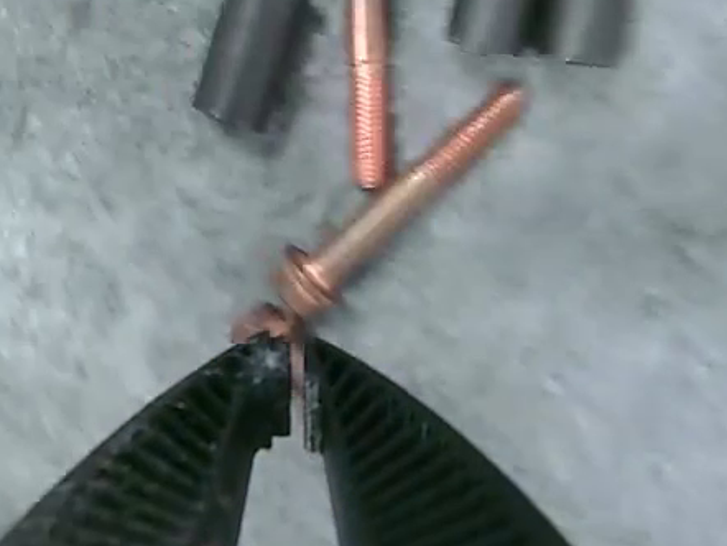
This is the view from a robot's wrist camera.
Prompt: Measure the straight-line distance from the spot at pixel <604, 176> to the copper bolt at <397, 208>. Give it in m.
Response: 0.050 m.

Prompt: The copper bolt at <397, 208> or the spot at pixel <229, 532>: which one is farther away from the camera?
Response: The copper bolt at <397, 208>.

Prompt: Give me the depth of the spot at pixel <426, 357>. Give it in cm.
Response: 19.5 cm.

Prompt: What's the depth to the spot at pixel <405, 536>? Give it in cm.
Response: 9.2 cm.

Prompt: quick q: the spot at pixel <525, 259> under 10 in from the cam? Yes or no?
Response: Yes.

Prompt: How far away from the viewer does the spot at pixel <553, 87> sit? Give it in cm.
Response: 17.2 cm.

